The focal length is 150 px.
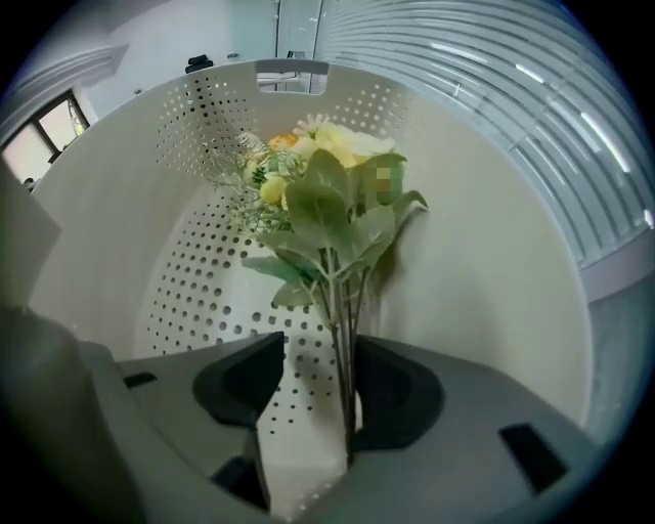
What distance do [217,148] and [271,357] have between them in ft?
0.795

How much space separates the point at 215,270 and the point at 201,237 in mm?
48

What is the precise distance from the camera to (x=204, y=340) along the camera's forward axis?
11.6cm

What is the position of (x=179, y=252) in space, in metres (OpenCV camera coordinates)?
(-0.166, -0.010, 0.141)

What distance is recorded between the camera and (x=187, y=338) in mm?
114

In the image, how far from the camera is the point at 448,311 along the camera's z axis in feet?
0.179

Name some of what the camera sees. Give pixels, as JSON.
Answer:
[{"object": "basket wall", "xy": [491, 308]}, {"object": "stems", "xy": [343, 316]}]

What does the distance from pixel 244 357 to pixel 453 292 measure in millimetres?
97

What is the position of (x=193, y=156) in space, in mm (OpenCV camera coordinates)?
(-162, -131, 137)

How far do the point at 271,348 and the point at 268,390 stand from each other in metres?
0.027

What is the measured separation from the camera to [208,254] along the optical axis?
143 mm

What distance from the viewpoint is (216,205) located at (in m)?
0.160

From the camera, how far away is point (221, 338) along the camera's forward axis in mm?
119

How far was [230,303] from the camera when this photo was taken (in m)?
0.129

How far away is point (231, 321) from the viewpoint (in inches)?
4.86
